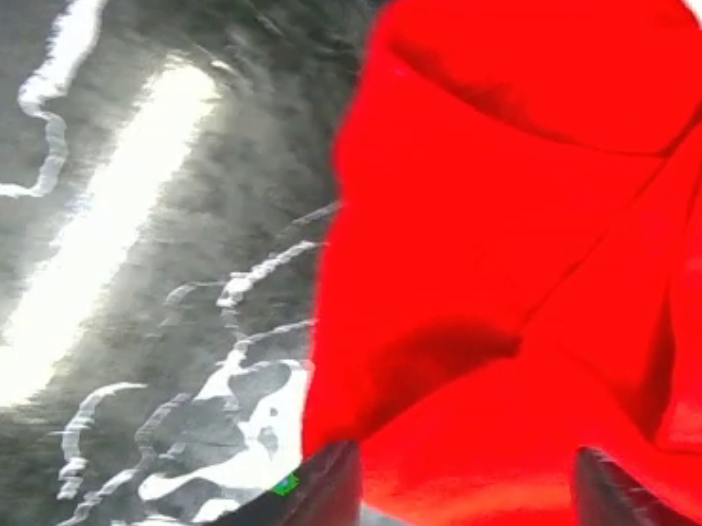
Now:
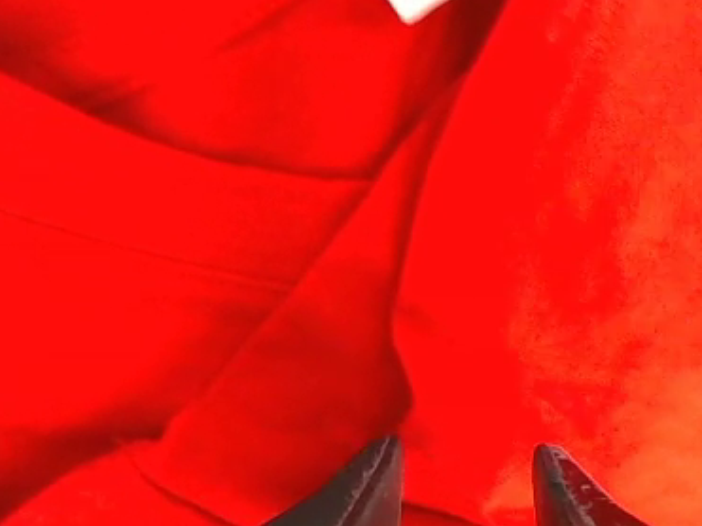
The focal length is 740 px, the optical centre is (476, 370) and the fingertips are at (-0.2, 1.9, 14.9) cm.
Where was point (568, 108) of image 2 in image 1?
out of view
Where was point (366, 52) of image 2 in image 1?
[675, 53]
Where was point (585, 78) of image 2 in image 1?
out of view
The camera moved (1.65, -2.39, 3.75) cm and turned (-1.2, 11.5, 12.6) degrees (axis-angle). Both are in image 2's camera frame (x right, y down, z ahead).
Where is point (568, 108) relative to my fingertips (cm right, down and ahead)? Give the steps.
Same point in image 1: out of view, so can't triangulate
Estimated depth ≈ 14.9 cm
Right of the camera = (x − centre x) × depth / focal length = (568 − 476) × 14.9 / 740 = 1.9 cm
Down from the camera = (y − centre y) × depth / focal length = (108 − 370) × 14.9 / 740 = -5.3 cm
From the fingertips = (right, down, depth) − fingertips = (1.9, -5.3, 14.9) − (-0.2, 1.9, 14.9) = (2.1, -7.2, 0.0) cm
Would closing now pinch that exact spot? no
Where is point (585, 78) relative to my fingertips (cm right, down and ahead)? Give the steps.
Same point in image 1: out of view, so can't triangulate
Estimated depth ≈ 14.8 cm
Right of the camera = (x − centre x) × depth / focal length = (585 − 476) × 14.8 / 740 = 2.2 cm
Down from the camera = (y − centre y) × depth / focal length = (78 − 370) × 14.8 / 740 = -5.8 cm
From the fingertips = (right, down, depth) − fingertips = (2.2, -5.8, 14.8) − (-0.2, 1.9, 14.9) = (2.4, -7.7, -0.1) cm
Would closing now pinch that exact spot? no
